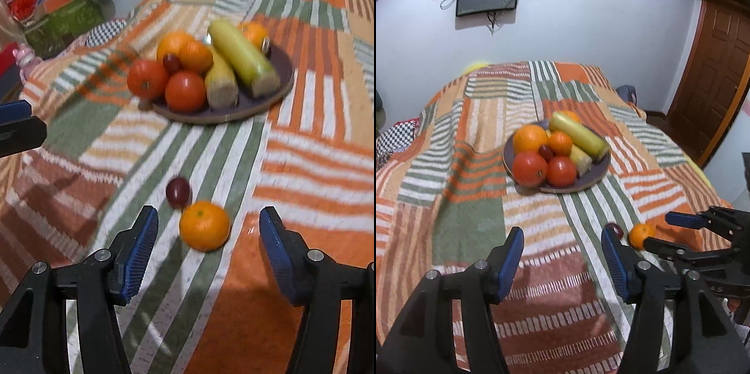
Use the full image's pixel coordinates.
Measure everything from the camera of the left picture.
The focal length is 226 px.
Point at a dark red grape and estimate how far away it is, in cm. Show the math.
Position in the image: (177, 191)
Edges: (165, 198), (191, 188)
Size in pixels = √((191 − 165)² + (198 − 188)²) = 28 px
True size ≈ 2.1 cm
Distance = focal length × true size ÷ size in pixels = 226 × 2.1 ÷ 28 = 16.9 cm
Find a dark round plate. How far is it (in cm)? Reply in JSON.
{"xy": [285, 86], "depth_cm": 22.7}
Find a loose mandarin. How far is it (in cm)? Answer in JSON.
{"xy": [204, 226], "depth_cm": 13.6}
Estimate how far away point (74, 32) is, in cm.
111.9
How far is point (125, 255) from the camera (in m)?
0.077
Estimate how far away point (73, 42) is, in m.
0.868
